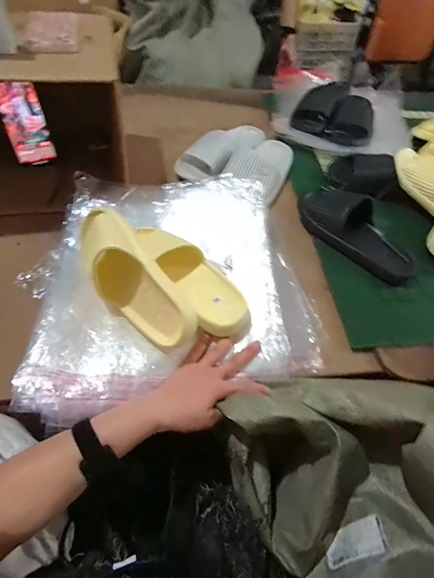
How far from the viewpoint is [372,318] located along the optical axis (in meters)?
0.555

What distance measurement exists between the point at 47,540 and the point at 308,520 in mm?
305

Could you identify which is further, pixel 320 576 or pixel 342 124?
pixel 342 124

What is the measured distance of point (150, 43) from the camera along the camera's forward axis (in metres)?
1.054

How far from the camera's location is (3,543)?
32.7cm

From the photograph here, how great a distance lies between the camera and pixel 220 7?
1.177 meters

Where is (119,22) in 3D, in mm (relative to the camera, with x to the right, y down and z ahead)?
(-301, -829, 1046)

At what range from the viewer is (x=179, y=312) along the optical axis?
44.6cm

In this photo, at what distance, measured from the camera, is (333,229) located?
0.655 meters

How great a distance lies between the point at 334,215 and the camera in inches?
25.64

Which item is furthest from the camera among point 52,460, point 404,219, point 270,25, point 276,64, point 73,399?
point 276,64

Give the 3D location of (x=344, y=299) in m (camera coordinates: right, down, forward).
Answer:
(0.223, 0.019, 0.588)

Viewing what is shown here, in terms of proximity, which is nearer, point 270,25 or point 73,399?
point 73,399

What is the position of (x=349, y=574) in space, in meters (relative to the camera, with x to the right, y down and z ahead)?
(0.144, 0.310, 0.365)

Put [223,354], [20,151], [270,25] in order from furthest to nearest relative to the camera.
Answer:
[270,25]
[20,151]
[223,354]

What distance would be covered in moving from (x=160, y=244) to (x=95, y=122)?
0.355 meters

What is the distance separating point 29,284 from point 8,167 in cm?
32.3

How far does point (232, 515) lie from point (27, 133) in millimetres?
780

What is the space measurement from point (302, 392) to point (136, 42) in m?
1.131

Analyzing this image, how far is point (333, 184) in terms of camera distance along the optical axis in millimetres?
741

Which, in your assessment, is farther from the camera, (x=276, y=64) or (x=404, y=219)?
(x=276, y=64)

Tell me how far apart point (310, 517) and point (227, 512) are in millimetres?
141

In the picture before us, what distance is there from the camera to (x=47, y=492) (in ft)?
1.150
